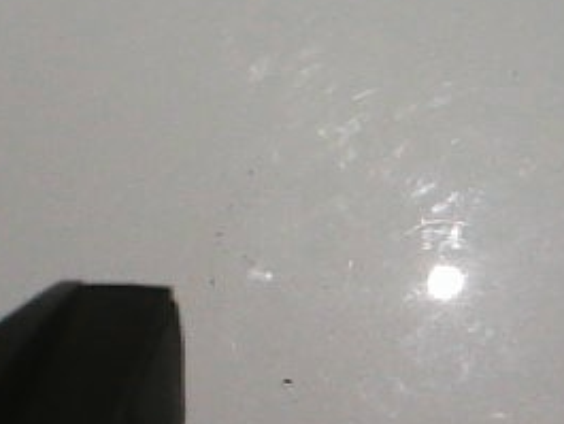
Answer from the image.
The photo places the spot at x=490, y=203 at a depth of 15 inches.
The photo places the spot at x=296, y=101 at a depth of 17 inches.
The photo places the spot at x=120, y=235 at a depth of 17 inches.
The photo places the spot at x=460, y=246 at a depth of 15 inches.
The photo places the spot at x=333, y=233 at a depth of 15 inches.
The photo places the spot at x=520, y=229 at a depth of 14 inches.
